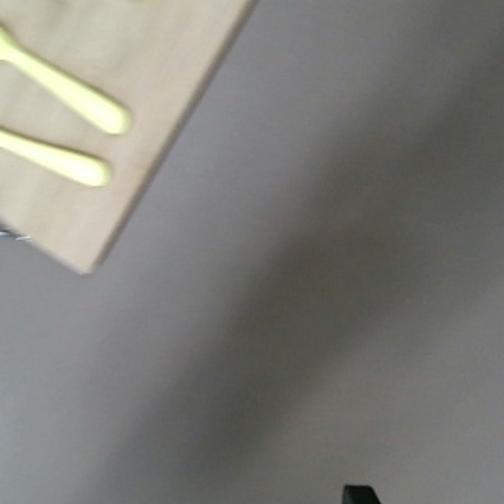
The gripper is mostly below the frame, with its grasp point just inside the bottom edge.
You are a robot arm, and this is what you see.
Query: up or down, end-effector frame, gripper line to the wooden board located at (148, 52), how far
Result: up 0.195 metres
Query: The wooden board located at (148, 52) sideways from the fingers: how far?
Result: left 0.033 metres
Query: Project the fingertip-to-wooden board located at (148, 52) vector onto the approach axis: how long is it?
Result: about 0.298 metres
